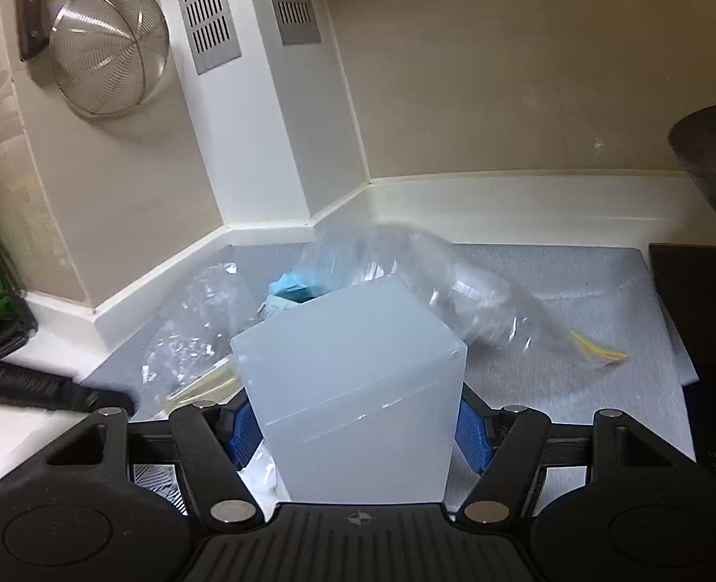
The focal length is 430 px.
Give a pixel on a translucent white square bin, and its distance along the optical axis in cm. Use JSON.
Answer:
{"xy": [359, 395], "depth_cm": 10.2}

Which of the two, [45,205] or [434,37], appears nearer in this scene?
[45,205]

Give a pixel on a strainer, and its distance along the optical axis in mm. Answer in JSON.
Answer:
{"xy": [106, 55], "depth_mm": 355}

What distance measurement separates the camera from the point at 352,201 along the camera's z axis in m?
0.555

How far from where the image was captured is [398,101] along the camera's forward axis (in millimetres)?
514

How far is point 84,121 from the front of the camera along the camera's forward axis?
38.1cm

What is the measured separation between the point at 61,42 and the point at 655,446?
1.750 feet

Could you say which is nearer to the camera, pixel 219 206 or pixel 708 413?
pixel 708 413

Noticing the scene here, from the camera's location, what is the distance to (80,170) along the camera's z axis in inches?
15.30

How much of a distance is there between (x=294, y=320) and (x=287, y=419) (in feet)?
0.113

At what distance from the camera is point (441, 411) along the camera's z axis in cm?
11.3

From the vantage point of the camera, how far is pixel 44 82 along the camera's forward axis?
1.077 feet

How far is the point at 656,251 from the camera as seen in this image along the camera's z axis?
0.344 m

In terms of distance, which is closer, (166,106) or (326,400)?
(326,400)

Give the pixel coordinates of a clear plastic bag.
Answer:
(446,280)

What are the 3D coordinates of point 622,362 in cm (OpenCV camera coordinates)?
(16.2, 4.5, 22.7)

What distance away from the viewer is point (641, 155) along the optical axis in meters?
0.398

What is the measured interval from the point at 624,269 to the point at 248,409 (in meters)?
0.330

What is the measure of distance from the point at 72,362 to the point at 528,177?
0.596 meters

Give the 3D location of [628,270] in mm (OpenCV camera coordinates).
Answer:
(225, -16, 310)
